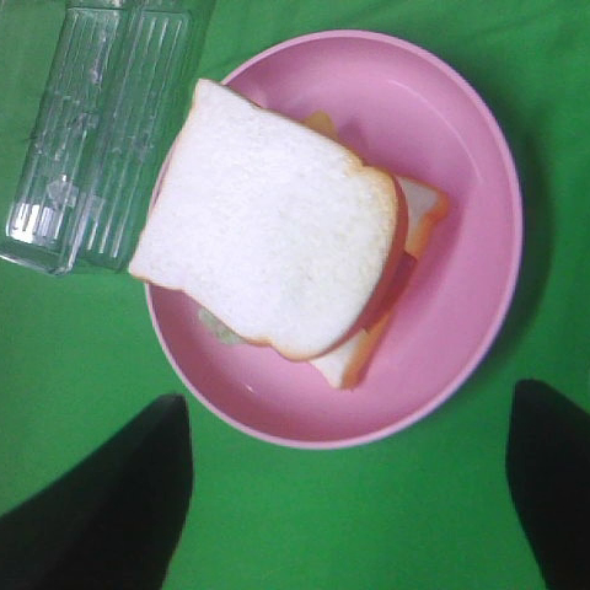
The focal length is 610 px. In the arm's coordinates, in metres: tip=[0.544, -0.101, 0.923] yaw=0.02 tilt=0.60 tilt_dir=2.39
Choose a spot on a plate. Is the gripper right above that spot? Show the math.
Plate: at (403, 110)
Spot straight below the gripper: (504, 355)
Gap right in the image ≈ -0.049 m
Gap up in the image ≈ 0.121 m
Image right, in the arm's axes = (cos(yaw), sin(yaw)) = (cos(0.02), sin(0.02)) = (1.000, 0.020)
Image up, in the arm's axes = (-sin(yaw), cos(yaw)) = (-0.020, 1.000)
Move = gap right · image right + gap up · image up = -0.049 · (1.000, 0.020) + 0.121 · (-0.020, 1.000) = (-0.051, 0.120) m
Target = tip + move = (0.544, -0.101) + (-0.051, 0.120) = (0.493, 0.019) m
Length of the move = √((-0.051)² + 0.120²) = 0.130 m
Lined up (within 0.02 m)? 0.130 ≥ 0.02, so no
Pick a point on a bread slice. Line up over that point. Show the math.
Bread slice: at (272, 226)
Spot straight below the gripper: (504, 355)
Gap right in the image ≈ -0.096 m
Gap up in the image ≈ 0.059 m
Image right, in the arm's axes = (cos(yaw), sin(yaw)) = (cos(0.02), sin(0.02)) = (1.000, 0.020)
Image up, in the arm's axes = (-sin(yaw), cos(yaw)) = (-0.020, 1.000)
Move = gap right · image right + gap up · image up = -0.096 · (1.000, 0.020) + 0.059 · (-0.020, 1.000) = (-0.097, 0.057) m
Target = tip + move = (0.544, -0.101) + (-0.097, 0.057) = (0.447, -0.044) m
Length of the move = √((-0.097)² + 0.057²) = 0.113 m
Lined up before the move (within 0.02 m)? 0.113 ≥ 0.02, so no
